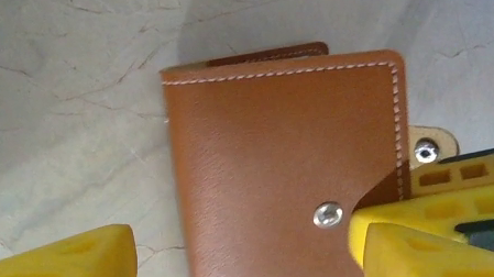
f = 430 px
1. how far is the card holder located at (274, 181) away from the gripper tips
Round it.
About 5 cm.
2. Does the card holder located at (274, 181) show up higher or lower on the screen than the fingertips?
Higher.
